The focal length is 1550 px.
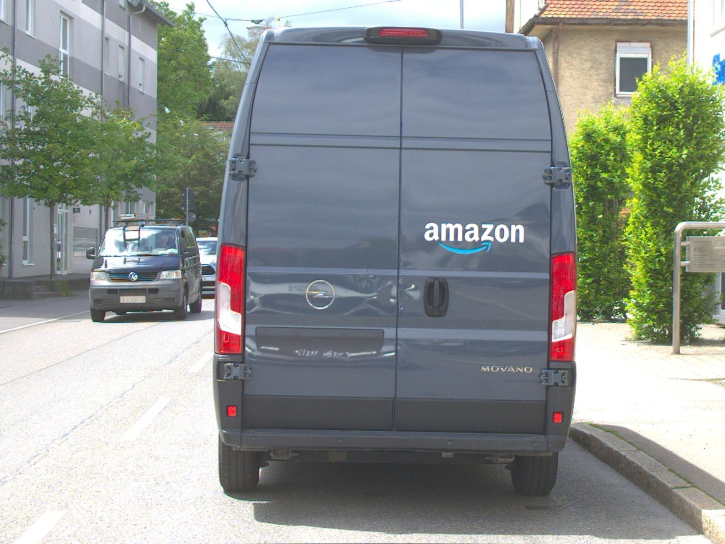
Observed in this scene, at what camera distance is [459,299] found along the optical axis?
8233mm

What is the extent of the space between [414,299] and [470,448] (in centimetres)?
84

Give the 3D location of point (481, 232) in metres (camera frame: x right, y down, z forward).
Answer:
(0.63, -0.20, 8.19)

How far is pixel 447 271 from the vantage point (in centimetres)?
827

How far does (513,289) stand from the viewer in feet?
27.1

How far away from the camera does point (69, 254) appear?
51.0 meters

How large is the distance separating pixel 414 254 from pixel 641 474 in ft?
8.75

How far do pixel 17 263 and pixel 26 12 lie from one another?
938cm

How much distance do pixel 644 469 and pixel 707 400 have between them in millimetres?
5475

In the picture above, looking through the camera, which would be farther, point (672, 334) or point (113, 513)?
point (672, 334)

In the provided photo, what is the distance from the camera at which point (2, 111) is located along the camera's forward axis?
1724 inches

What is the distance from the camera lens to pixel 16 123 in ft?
146

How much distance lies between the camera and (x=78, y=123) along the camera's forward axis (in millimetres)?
42535

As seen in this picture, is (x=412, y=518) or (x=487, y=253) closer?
(x=487, y=253)

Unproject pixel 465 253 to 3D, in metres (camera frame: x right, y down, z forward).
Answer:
(0.55, -0.10, 8.24)

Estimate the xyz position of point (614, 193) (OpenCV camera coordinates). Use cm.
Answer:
(439, -136, 2699)

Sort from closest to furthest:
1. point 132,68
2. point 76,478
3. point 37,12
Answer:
point 76,478 → point 37,12 → point 132,68

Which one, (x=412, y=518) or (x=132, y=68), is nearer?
(x=412, y=518)

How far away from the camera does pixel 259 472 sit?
8.80 m

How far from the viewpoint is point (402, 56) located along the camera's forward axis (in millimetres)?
8356

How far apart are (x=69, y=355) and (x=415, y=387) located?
13476mm

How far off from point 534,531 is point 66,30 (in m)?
44.1

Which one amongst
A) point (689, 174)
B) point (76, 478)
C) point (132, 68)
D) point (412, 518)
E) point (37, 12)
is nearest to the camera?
point (412, 518)
